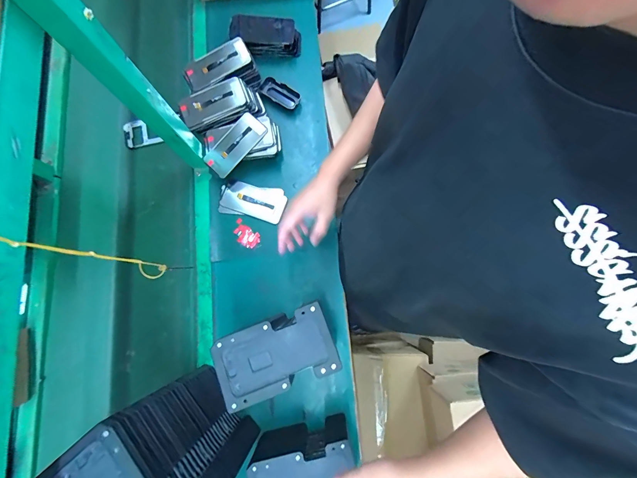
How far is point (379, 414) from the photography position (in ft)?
2.905

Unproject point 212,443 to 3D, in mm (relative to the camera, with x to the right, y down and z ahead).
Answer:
(-186, 359, 507)

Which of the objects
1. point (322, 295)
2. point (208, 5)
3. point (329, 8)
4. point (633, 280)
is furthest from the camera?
point (329, 8)

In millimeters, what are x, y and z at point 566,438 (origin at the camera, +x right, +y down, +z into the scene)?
(224, 181, 262)

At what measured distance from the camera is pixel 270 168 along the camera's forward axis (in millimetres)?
745

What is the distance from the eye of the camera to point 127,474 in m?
0.348

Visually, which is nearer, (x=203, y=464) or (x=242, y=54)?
(x=203, y=464)

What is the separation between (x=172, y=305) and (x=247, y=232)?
25.2 cm

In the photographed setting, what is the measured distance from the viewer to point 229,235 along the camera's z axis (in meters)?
0.702

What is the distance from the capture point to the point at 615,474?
0.729 feet

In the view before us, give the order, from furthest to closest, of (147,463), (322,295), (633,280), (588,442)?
1. (322,295)
2. (147,463)
3. (588,442)
4. (633,280)

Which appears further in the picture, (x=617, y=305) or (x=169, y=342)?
(x=169, y=342)

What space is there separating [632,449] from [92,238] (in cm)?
104.5

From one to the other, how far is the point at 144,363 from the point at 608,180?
817 millimetres

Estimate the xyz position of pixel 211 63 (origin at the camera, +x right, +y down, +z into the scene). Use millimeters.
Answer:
(-256, -417, 688)

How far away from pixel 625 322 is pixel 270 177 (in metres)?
0.678

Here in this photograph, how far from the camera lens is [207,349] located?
66.0 cm

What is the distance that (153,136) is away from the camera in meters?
0.761

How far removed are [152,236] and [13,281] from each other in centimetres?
46.0

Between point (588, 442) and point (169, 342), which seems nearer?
point (588, 442)

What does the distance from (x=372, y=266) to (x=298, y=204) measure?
0.659 feet

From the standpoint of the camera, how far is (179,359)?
67.2cm

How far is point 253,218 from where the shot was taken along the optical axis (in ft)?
2.323
